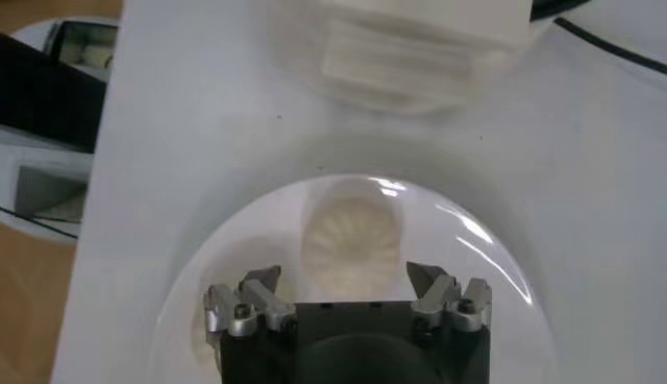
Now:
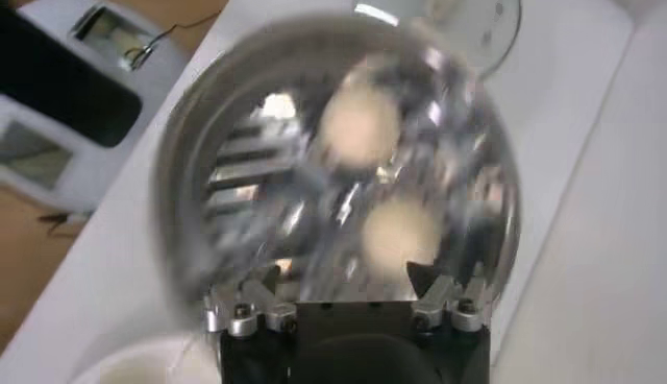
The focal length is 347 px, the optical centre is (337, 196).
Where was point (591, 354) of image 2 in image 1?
out of view
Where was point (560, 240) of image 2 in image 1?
out of view
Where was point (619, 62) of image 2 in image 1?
out of view
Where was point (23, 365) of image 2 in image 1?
[102, 313]
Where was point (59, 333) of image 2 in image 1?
[129, 257]
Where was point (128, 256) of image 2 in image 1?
[174, 128]
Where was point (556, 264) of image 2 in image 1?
out of view
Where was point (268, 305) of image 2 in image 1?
on the gripper
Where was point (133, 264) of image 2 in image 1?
[185, 136]
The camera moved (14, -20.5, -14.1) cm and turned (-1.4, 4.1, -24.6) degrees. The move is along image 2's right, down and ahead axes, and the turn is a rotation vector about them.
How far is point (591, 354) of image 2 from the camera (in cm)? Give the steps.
Match in image 1: out of view, so can't triangulate
Depth by eye ≈ 53.9 cm
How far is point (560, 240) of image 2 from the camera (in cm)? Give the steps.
Match in image 1: out of view, so can't triangulate
Depth by eye ≈ 54.5 cm
